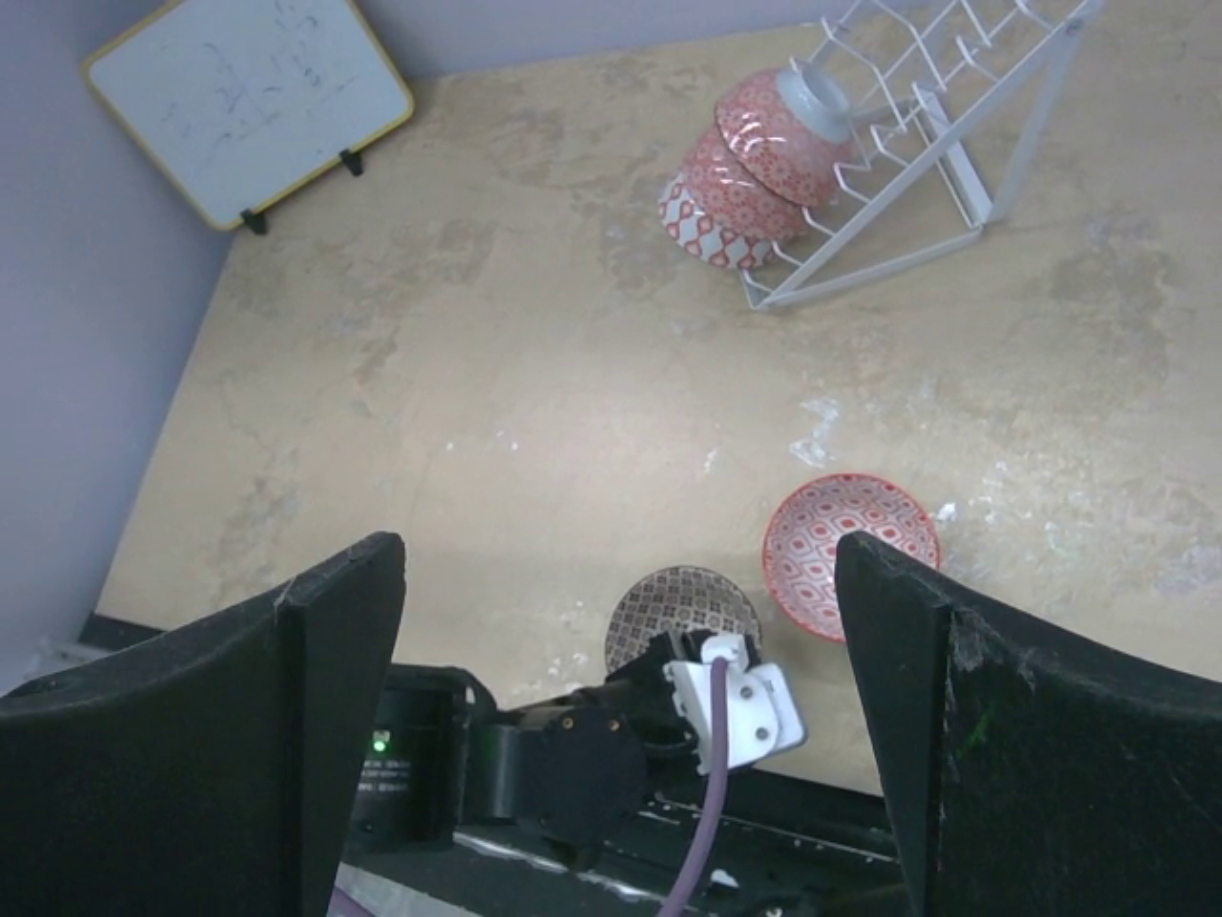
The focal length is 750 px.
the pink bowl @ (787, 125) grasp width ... 88 mm
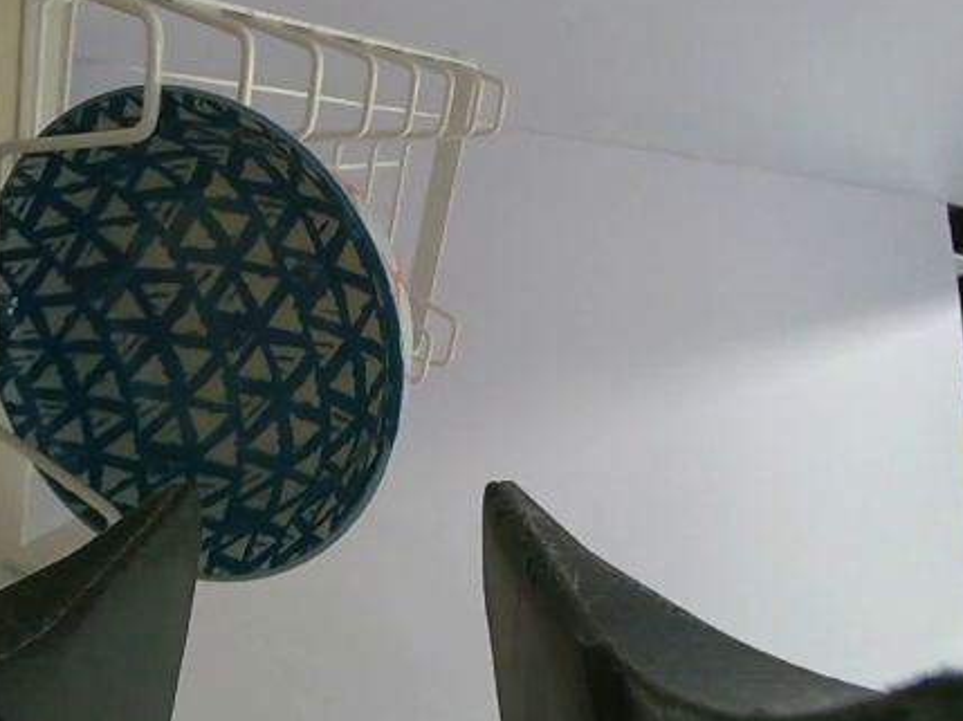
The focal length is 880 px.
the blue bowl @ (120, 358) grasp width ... 112 mm
